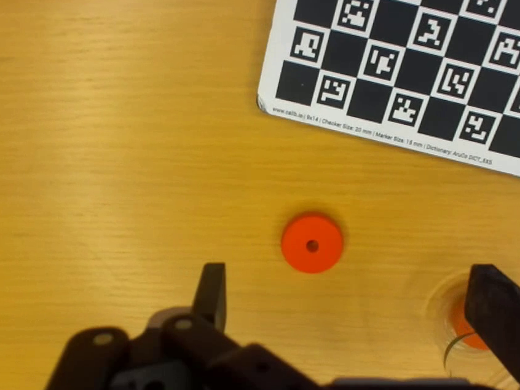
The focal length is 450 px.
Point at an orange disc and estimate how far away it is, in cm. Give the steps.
Pixel: (311, 243)
Edges: (281, 243), (343, 243)
Span in pixels = 343 − 281 = 62 px
Physical span ≈ 3.6 cm
Distance = focal length × physical span / span in pixels = 450 × 3.6 / 62 = 26.1 cm
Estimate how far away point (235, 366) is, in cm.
9.1
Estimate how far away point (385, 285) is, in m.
0.281
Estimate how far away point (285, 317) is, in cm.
29.4
